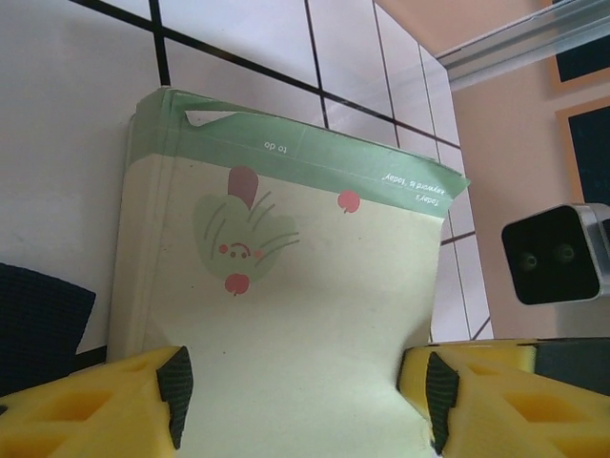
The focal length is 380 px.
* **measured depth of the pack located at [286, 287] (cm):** 11
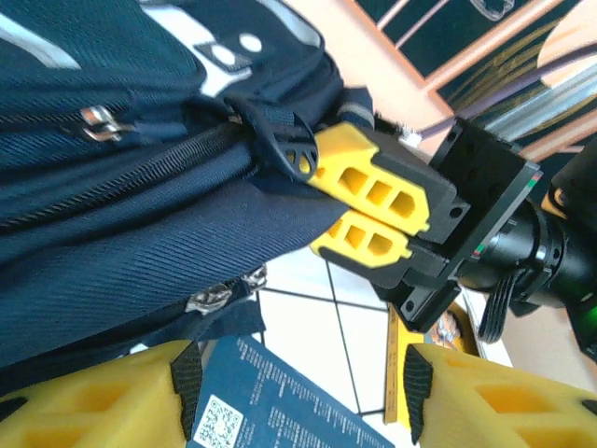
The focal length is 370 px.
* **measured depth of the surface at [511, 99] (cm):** 79
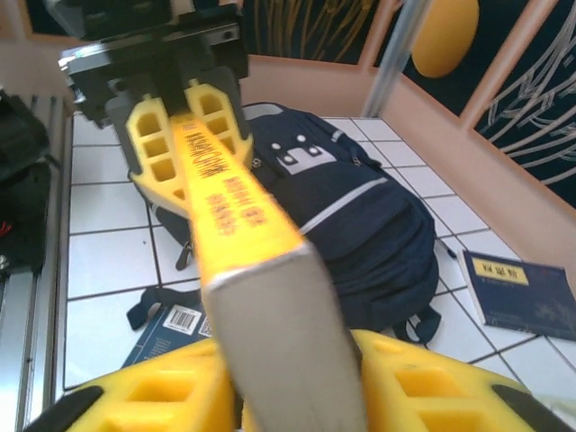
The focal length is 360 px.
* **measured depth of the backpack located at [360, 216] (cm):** 46
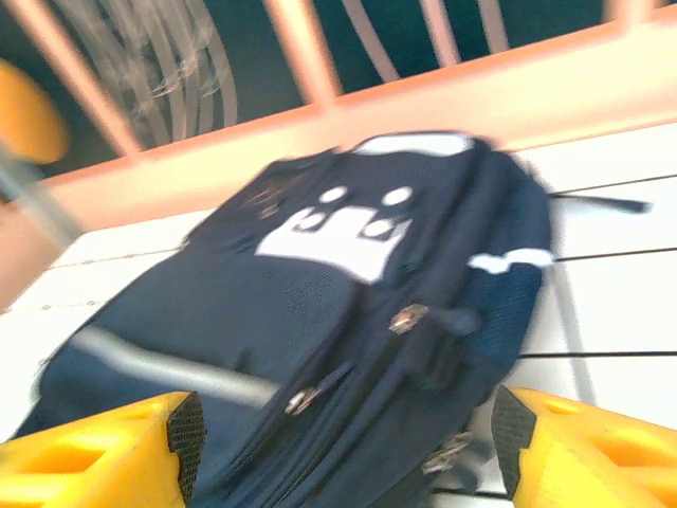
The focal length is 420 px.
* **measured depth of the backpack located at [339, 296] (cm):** 24
